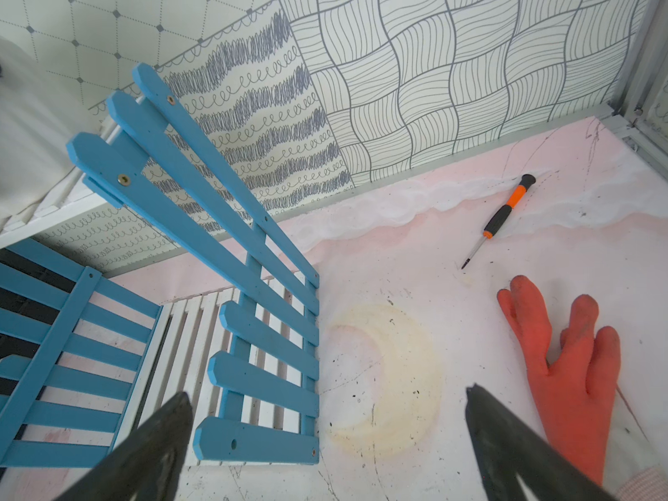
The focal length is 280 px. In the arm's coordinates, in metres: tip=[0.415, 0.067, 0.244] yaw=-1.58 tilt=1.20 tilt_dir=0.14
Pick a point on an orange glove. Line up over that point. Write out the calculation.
Orange glove: pixel (572, 387)
Where the gripper would land: (419, 467)
Offset right in the picture ≈ 0.132 m
Offset up in the picture ≈ 0.042 m
Picture right, in the arm's axes = (cos(yaw), sin(yaw)) = (cos(-1.58), sin(-1.58)) = (-0.009, -1.000)
Picture up, in the arm's axes = (-sin(yaw), cos(yaw)) = (1.000, -0.009)
Move = offset right × picture right + offset up × picture up = 0.132 × (-0.009, -1.000) + 0.042 × (1.000, -0.009) = (0.041, -0.132) m
New position = tip + move = (0.415, 0.067) + (0.041, -0.132) = (0.456, -0.065) m
Distance to move = √(0.041² + (-0.132)²) = 0.138 m
Lined up already (within 0.02 m)? 0.138 ≥ 0.02, so no
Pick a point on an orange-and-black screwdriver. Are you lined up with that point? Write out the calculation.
Orange-and-black screwdriver: pixel (527, 180)
Where the gripper would land: (419, 467)
Offset right in the picture ≈ 0.191 m
Offset up in the picture ≈ 0.263 m
Picture right, in the arm's axes = (cos(yaw), sin(yaw)) = (cos(-1.58), sin(-1.58)) = (-0.009, -1.000)
Picture up, in the arm's axes = (-sin(yaw), cos(yaw)) = (1.000, -0.009)
Move = offset right × picture right + offset up × picture up = 0.191 × (-0.009, -1.000) + 0.263 × (1.000, -0.009) = (0.261, -0.193) m
New position = tip + move = (0.415, 0.067) + (0.261, -0.193) = (0.676, -0.126) m
Distance to move = √(0.261² + (-0.193)²) = 0.325 m
Lined up (within 0.02 m)? 0.325 ≥ 0.02, so no
